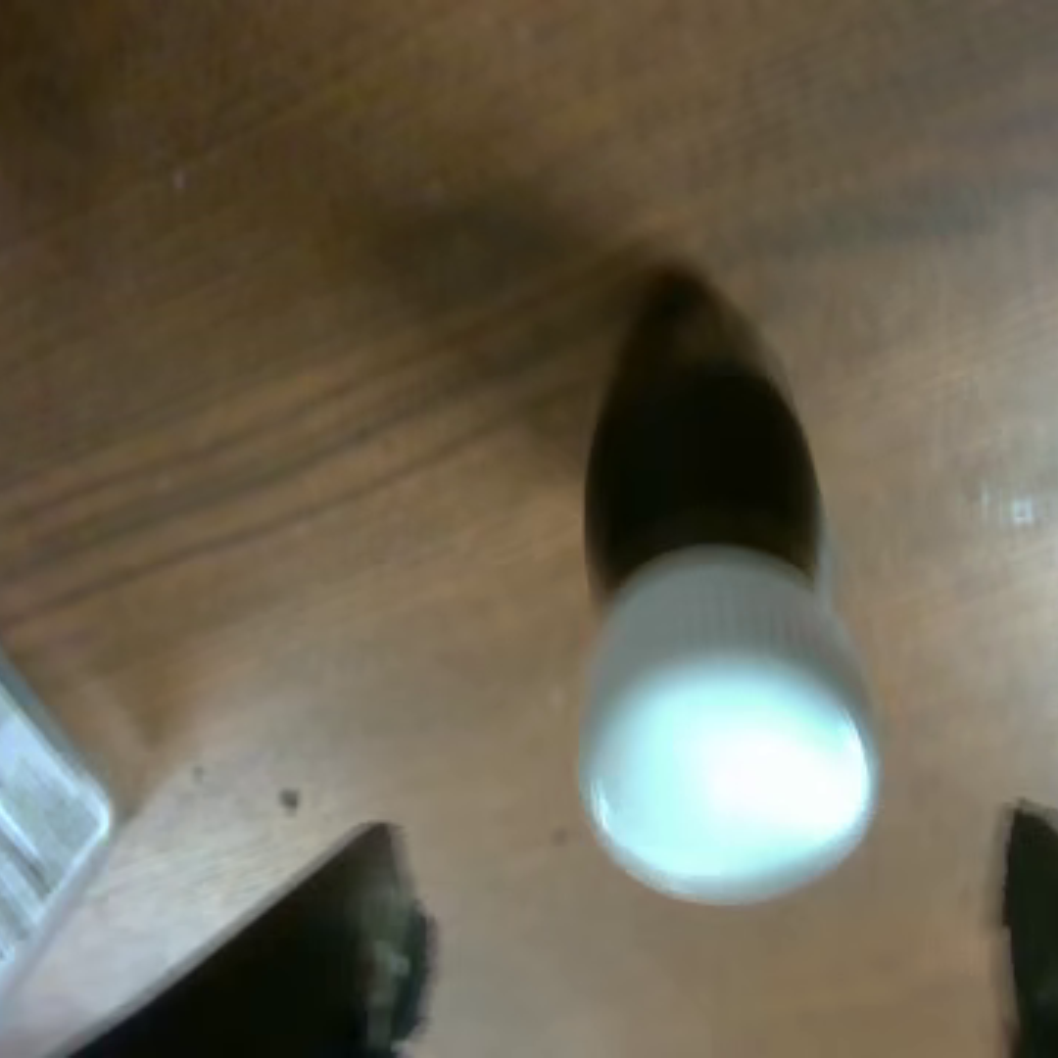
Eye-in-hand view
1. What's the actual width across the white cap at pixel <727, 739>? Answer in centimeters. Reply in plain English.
For the white cap at pixel <727, 739>, the width is 2.7 centimeters.
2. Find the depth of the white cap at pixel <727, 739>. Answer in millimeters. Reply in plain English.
The depth of the white cap at pixel <727, 739> is 89 millimeters.
